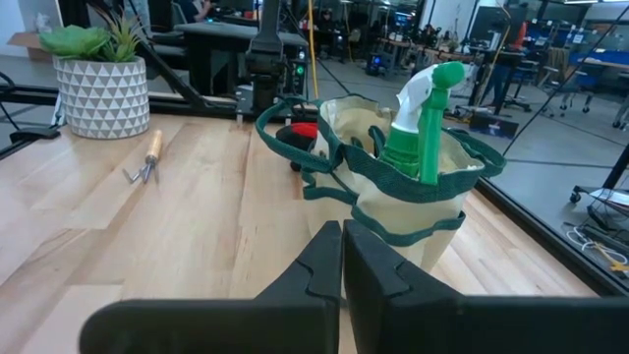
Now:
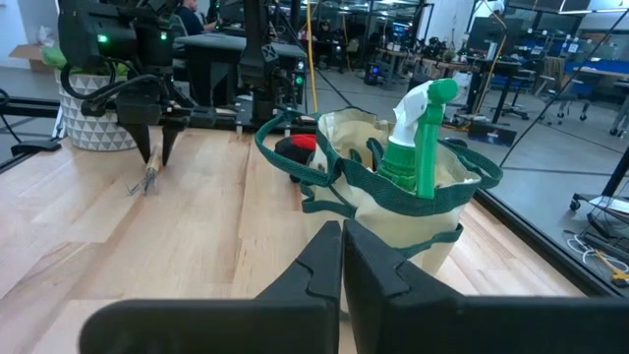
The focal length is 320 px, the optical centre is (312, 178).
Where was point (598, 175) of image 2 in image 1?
[599, 168]
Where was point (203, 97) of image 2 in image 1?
[203, 86]
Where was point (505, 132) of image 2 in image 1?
[507, 123]
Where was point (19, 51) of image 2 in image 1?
[16, 39]
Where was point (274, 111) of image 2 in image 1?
[275, 100]
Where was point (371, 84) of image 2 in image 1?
[373, 74]
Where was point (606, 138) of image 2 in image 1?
[609, 130]
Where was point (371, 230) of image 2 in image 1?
[373, 217]
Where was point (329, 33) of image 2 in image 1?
[331, 23]
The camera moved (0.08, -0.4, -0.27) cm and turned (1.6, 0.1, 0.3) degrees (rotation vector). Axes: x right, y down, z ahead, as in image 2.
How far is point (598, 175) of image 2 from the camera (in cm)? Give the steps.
Match in image 1: (599, 168)
Lens distortion: small
With the camera's turn undone = (599, 168) rotated by (-1.6, -0.1, -0.3) degrees = (598, 175)
Shift in x = 598 - 598 = 0 px, too small to triangulate
Estimated depth ≈ 336.8 cm
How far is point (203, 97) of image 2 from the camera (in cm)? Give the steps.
Match in image 1: (203, 86)
Lens distortion: small
With the camera's turn undone = (203, 86) rotated by (-1.6, -0.1, -0.3) degrees = (203, 96)
Shift in y = 96 - 97 = -1 px, too small to triangulate
Estimated depth ≈ 117.6 cm
